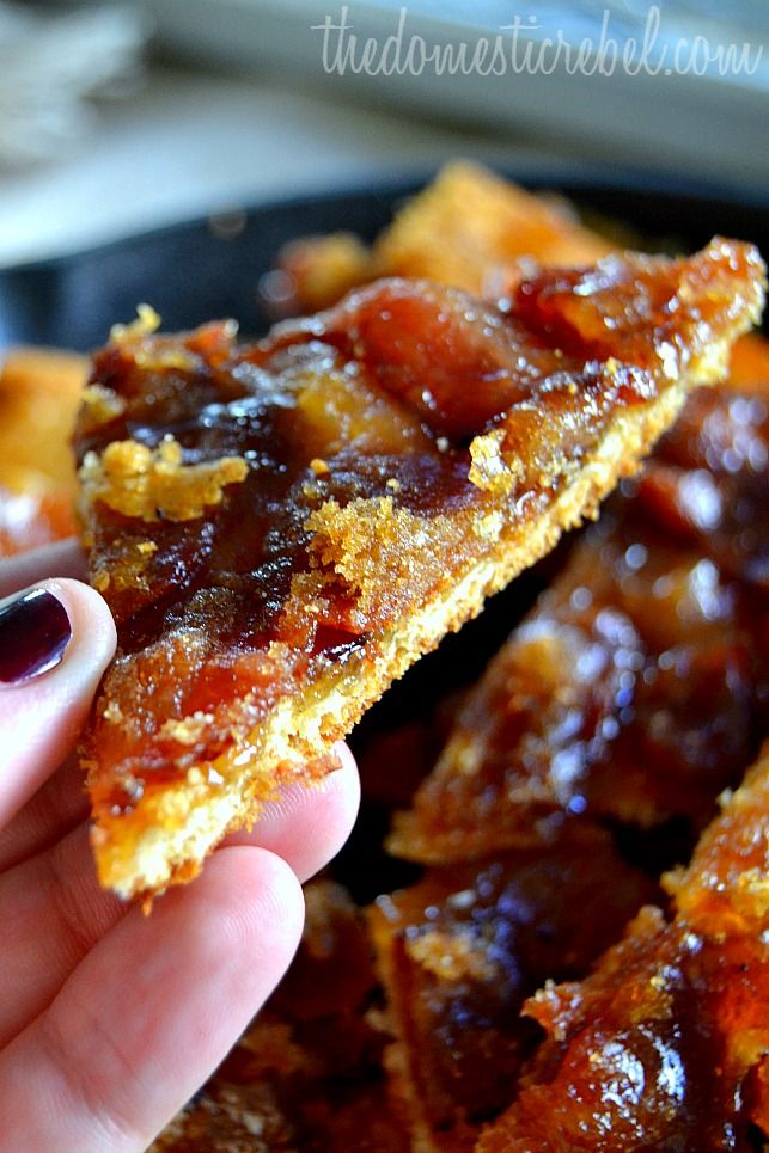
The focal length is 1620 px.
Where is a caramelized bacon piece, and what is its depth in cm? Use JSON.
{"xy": [441, 244], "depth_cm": 29.4}
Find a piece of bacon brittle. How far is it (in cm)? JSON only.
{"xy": [489, 971], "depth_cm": 20.1}
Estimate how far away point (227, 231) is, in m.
0.31
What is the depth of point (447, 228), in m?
0.30
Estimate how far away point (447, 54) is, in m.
0.36
